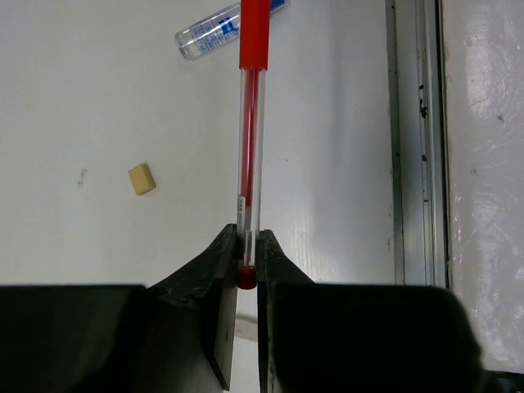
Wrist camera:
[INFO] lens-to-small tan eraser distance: 38.9 cm.
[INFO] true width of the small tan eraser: 2.6 cm.
